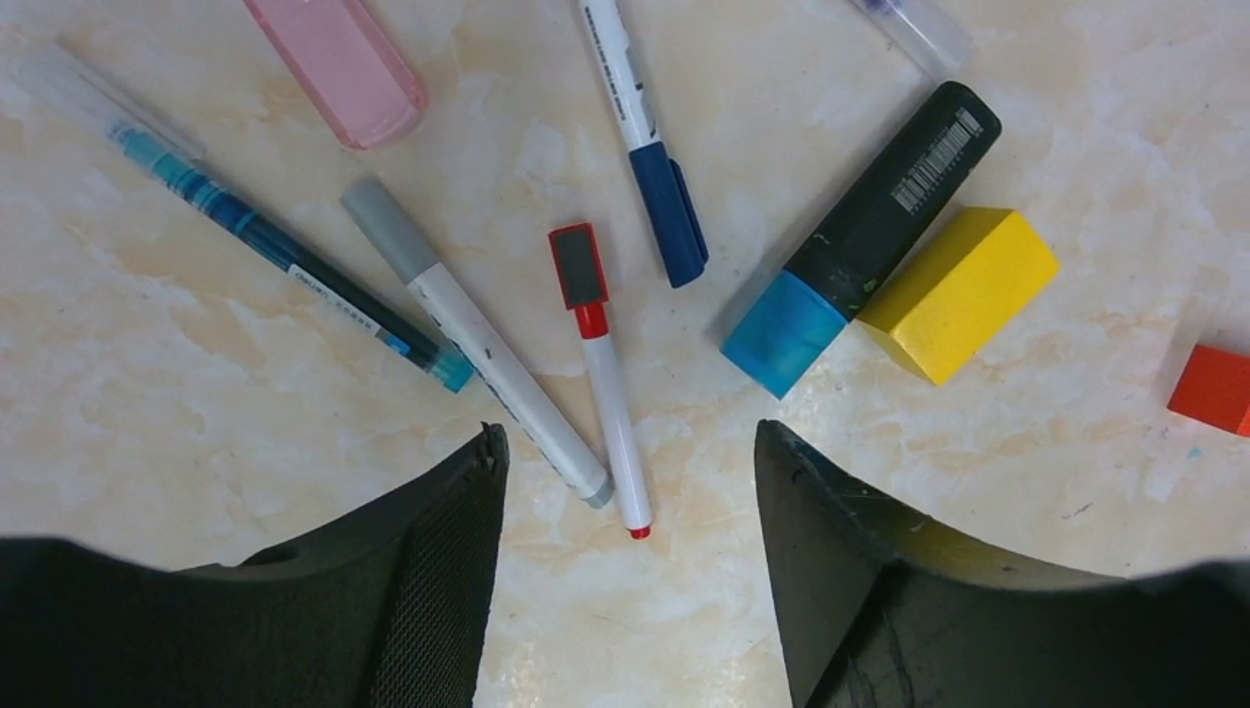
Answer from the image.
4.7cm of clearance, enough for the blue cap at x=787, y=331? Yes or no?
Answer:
yes
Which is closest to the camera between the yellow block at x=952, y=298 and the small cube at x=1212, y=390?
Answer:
yellow block
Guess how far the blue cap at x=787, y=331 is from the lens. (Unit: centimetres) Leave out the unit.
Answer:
19.2
